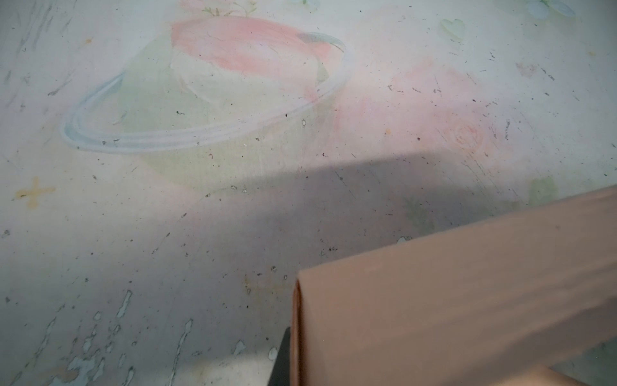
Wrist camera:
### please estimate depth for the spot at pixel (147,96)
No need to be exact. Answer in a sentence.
The spot at pixel (147,96) sits 19 cm from the camera.

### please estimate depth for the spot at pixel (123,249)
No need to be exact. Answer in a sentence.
The spot at pixel (123,249) sits 16 cm from the camera.

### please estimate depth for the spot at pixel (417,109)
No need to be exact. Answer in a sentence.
The spot at pixel (417,109) sits 23 cm from the camera.

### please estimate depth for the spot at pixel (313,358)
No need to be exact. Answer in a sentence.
The spot at pixel (313,358) sits 8 cm from the camera.

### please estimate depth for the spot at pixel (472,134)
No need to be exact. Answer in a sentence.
The spot at pixel (472,134) sits 23 cm from the camera.

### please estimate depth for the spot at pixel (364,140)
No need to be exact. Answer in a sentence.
The spot at pixel (364,140) sits 21 cm from the camera.

